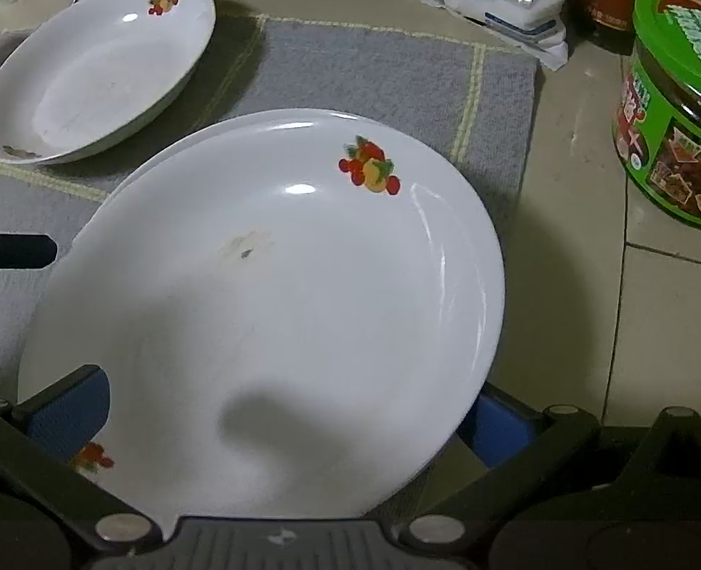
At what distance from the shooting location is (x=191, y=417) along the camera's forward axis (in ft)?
0.55

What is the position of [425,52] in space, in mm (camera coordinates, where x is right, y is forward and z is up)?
(46, 283, 132)

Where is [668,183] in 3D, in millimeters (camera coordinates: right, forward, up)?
(145, 205, 42)

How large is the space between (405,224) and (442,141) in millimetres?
99

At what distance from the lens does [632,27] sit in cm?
24.7

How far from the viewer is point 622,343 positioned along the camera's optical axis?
7.78 inches

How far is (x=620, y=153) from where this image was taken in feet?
0.76

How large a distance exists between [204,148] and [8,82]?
240 millimetres

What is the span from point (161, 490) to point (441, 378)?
0.09m

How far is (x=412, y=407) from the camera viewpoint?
13.9 cm

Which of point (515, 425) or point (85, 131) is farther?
point (85, 131)

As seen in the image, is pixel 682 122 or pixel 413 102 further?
pixel 413 102

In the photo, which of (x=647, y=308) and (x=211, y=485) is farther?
(x=647, y=308)

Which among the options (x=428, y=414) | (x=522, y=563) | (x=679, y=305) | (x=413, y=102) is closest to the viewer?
(x=522, y=563)

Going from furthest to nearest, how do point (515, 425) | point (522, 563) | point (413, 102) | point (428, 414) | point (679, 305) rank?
point (413, 102) > point (679, 305) > point (428, 414) > point (515, 425) > point (522, 563)

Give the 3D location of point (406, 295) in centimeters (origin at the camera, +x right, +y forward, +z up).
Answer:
(1.7, 16.3, -0.3)

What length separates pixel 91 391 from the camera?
11.7cm

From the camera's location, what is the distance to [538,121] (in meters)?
0.25

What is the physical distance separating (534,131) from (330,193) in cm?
12.5

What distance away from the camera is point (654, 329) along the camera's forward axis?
198 millimetres

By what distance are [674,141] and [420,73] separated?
0.474 ft

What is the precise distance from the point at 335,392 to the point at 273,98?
0.613 ft

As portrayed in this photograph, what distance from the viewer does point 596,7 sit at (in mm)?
249
